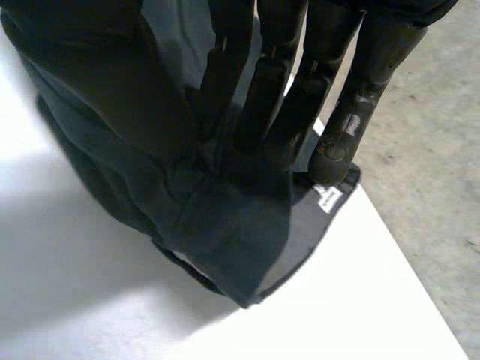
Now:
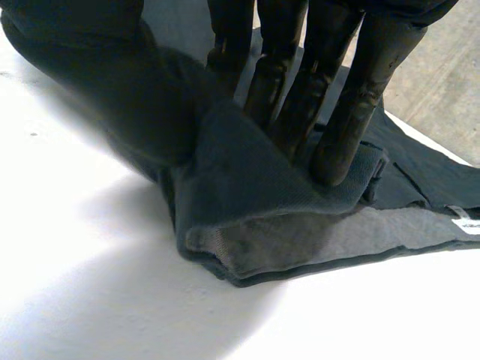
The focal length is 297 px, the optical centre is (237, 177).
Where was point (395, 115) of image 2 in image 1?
hidden
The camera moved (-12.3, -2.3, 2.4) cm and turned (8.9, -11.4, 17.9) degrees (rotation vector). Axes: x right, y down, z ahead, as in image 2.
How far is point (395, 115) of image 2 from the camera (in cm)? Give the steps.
In image 1: hidden, so can't triangulate
Depth by eye ~ 63.9 cm
